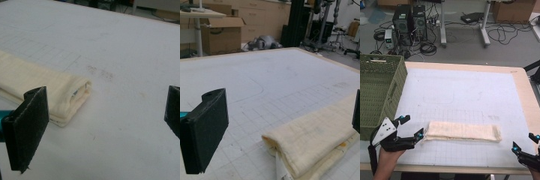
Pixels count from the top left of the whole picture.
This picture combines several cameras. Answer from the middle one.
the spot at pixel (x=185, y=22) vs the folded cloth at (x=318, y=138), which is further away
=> the spot at pixel (x=185, y=22)
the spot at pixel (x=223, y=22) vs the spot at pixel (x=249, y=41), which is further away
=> the spot at pixel (x=249, y=41)
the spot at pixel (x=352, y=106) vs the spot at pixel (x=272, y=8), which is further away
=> the spot at pixel (x=272, y=8)
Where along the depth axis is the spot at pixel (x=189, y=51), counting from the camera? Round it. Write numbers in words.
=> two hundred twenty-three centimetres
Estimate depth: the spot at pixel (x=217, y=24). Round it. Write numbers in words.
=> two hundred twenty-three centimetres
